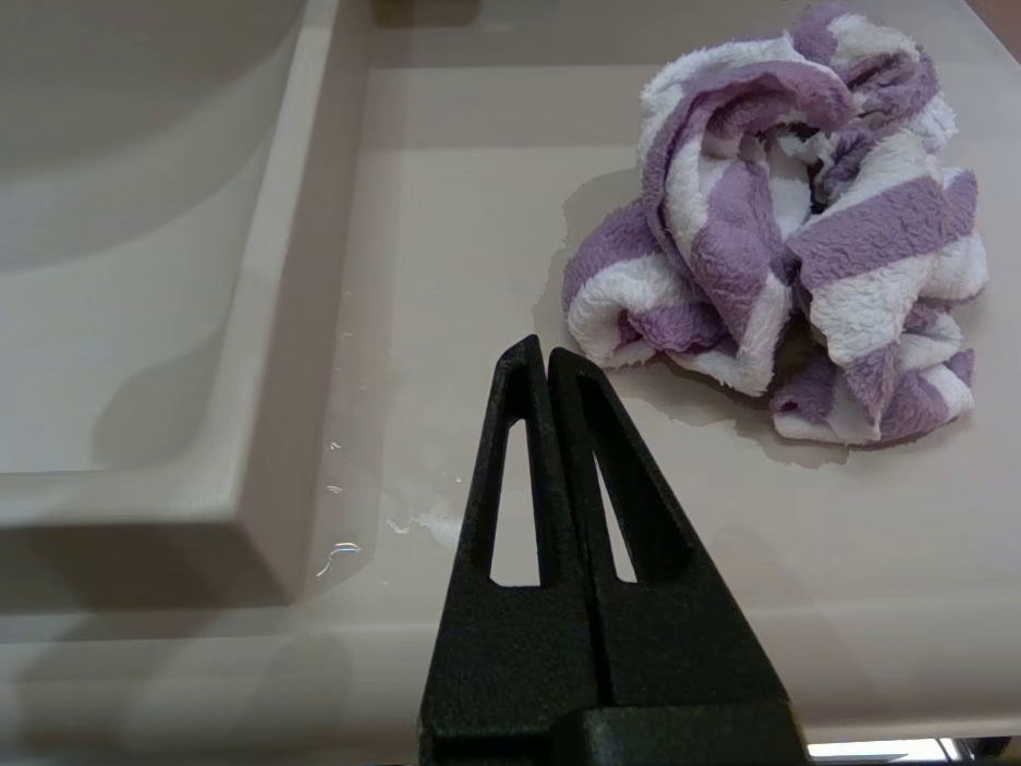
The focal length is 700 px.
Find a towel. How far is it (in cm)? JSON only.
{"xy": [782, 250], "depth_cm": 23.0}
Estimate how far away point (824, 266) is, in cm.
21.8
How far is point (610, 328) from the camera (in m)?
0.26
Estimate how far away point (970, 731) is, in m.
0.20
